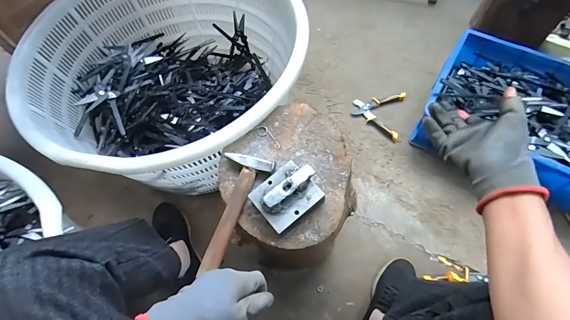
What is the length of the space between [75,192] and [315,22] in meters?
0.978

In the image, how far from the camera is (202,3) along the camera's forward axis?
3.033 feet

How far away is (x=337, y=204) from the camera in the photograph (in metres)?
0.501

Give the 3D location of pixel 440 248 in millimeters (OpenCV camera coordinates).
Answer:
(381, 218, 754)

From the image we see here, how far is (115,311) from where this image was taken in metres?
0.399

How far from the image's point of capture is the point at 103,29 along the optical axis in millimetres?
866

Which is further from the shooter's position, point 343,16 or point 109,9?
point 343,16

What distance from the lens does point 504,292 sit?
0.866 feet

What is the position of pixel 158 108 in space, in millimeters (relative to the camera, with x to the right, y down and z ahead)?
(-329, -134, 797)

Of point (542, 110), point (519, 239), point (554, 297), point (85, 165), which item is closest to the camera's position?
point (554, 297)

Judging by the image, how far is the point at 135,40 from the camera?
947 mm

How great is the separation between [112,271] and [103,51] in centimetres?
71.7

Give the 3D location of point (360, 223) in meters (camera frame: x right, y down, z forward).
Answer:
(0.192, 0.162, 0.780)

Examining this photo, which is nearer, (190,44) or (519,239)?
(519,239)

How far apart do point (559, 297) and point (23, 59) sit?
0.980 m

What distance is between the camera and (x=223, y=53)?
102.3 cm

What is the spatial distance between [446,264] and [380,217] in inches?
7.11

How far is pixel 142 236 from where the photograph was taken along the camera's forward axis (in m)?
0.615

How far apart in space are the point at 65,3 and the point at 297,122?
2.248ft

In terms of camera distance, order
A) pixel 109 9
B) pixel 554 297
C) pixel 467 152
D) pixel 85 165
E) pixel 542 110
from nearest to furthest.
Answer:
pixel 554 297 → pixel 467 152 → pixel 85 165 → pixel 542 110 → pixel 109 9

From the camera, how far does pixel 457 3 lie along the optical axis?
3.670 feet

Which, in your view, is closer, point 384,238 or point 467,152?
point 467,152

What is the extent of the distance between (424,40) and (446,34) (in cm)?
7.6
